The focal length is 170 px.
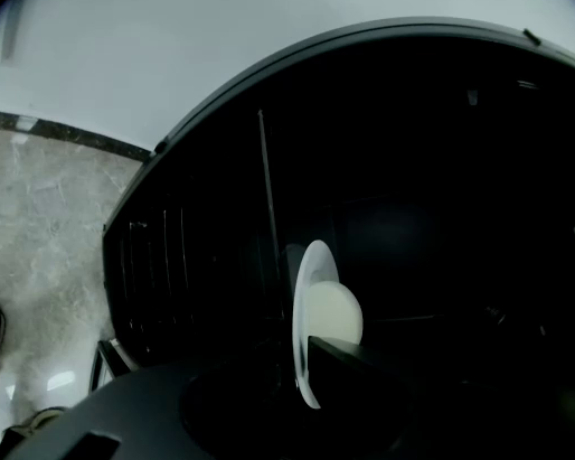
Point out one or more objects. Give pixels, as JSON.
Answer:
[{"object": "plate", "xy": [318, 263]}]

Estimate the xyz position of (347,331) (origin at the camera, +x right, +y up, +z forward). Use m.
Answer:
(0.049, -0.083, 0.118)

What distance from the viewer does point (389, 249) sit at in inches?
11.76

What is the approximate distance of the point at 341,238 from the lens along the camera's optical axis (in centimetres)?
33.9

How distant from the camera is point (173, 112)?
1.424 feet

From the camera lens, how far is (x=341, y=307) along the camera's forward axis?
0.13 metres

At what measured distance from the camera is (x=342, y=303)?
127 millimetres

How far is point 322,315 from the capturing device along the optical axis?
0.12 m

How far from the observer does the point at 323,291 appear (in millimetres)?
131

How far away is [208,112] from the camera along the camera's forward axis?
13.9 centimetres
